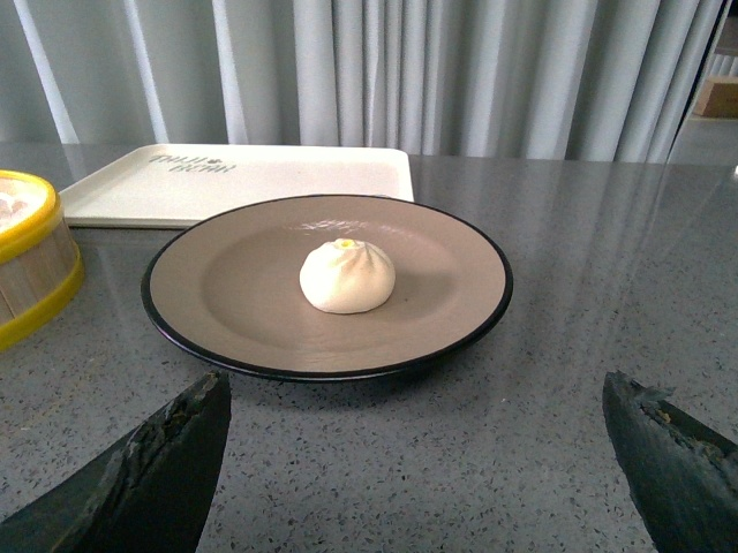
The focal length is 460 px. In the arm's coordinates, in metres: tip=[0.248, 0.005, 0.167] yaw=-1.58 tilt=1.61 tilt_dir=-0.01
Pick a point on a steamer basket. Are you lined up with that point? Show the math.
Steamer basket: pixel (42, 273)
Where the gripper would land if lowered vertically: below the picture
Offset right in the picture: about -0.231 m
Offset up in the picture: about 0.193 m
Picture right, in the arm's axes = (cos(yaw), sin(yaw)) = (cos(-1.58), sin(-1.58)) = (-0.009, -1.000)
Picture up, in the arm's axes = (-sin(yaw), cos(yaw)) = (1.000, -0.009)
Move = offset right * picture right + offset up * picture up = -0.231 * (-0.009, -1.000) + 0.193 * (1.000, -0.009) = (0.195, 0.229) m
New position = tip + move = (0.248, 0.005) + (0.195, 0.229) = (0.443, 0.234) m
Distance to move = sqrt(0.195^2 + 0.229^2) = 0.301 m
Lined up (within 0.02 m)? 0.301 >= 0.02, so no
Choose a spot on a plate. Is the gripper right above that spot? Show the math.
Plate: pixel (221, 293)
Where the gripper would land if lowered vertically: below the picture
Offset right in the picture: about -0.105 m
Offset up in the picture: about 0.176 m
Picture right, in the arm's axes = (cos(yaw), sin(yaw)) = (cos(-1.58), sin(-1.58)) = (-0.009, -1.000)
Picture up, in the arm's axes = (-sin(yaw), cos(yaw)) = (1.000, -0.009)
Move = offset right * picture right + offset up * picture up = -0.105 * (-0.009, -1.000) + 0.176 * (1.000, -0.009) = (0.177, 0.103) m
New position = tip + move = (0.248, 0.005) + (0.177, 0.103) = (0.425, 0.108) m
Distance to move = sqrt(0.177^2 + 0.103^2) = 0.205 m
Lined up (within 0.02 m)? 0.205 >= 0.02, so no
